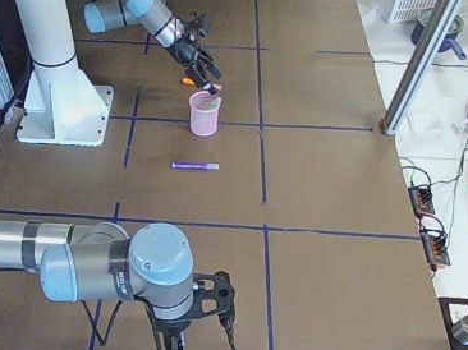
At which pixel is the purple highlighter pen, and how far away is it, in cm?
(177, 164), 136.0 cm
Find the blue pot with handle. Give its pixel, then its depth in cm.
(450, 41), 176.5 cm
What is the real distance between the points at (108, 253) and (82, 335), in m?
0.521
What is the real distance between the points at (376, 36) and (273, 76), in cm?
63.6
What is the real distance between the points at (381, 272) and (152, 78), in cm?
95.7
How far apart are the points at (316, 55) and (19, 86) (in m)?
1.016
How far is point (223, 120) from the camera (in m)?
1.471
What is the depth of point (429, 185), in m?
1.390
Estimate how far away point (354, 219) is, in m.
1.261
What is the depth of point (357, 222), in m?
1.251
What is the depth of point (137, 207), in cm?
127.4
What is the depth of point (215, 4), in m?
1.863
